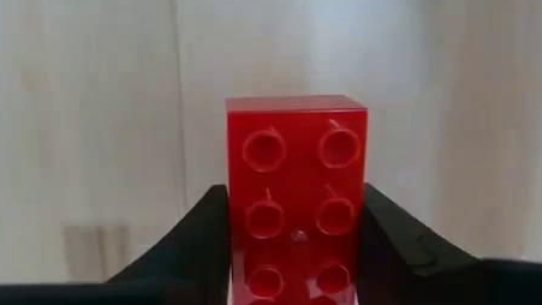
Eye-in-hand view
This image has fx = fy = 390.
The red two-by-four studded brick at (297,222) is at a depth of 0.088 meters.
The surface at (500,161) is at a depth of 0.151 meters.
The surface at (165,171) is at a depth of 0.137 meters.
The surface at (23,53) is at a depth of 0.124 meters.
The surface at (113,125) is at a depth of 0.132 meters.
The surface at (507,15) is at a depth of 0.141 meters.
